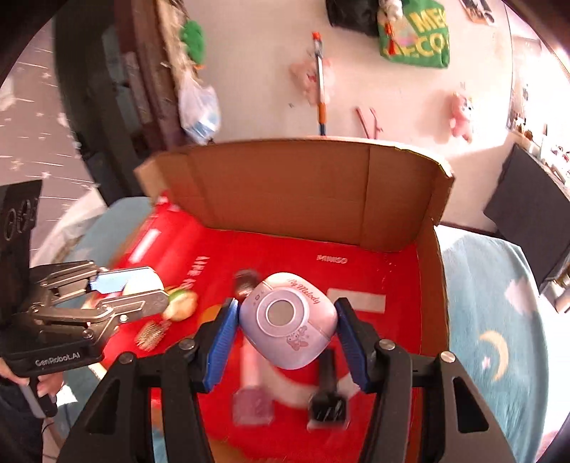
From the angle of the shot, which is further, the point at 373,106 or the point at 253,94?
the point at 253,94

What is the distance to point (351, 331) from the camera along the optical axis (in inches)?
3.42

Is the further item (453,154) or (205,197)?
(453,154)

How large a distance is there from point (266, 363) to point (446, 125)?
1.21 meters

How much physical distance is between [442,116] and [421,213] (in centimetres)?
100.3

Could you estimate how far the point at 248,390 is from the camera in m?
0.15

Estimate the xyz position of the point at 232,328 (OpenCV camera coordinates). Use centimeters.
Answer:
(-2.6, 4.1, 10.2)

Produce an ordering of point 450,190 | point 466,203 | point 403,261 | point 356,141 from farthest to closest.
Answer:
point 466,203 > point 403,261 > point 356,141 > point 450,190

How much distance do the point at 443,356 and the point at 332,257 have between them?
202mm

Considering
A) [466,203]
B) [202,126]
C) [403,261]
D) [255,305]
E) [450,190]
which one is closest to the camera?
[255,305]

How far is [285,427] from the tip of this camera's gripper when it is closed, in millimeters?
120

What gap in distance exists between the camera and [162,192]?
0.28m

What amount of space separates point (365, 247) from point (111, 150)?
230.1 centimetres

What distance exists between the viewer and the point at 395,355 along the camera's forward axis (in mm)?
67

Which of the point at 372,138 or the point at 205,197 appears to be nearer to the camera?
the point at 205,197

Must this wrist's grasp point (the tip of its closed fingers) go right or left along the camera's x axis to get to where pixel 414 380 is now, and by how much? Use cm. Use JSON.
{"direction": "right", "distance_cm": 4.6}

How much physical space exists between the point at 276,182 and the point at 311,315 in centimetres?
16.8

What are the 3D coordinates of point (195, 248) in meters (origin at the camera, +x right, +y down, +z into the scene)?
(-0.131, 0.002, 0.300)

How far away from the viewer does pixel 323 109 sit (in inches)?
31.87

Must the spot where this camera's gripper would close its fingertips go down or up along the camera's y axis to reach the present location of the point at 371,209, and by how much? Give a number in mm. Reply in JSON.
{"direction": "up", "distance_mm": 76}

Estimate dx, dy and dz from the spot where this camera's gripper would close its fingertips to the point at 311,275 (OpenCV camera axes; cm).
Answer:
(2.8, -0.4, 11.9)

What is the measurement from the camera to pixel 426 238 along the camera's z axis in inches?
7.47

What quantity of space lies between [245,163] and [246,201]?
0.180 ft

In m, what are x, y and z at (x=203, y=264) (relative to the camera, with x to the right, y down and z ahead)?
(-0.109, 0.023, 0.278)

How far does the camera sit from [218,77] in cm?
88.7

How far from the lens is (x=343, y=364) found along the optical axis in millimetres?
177

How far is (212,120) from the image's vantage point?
665mm
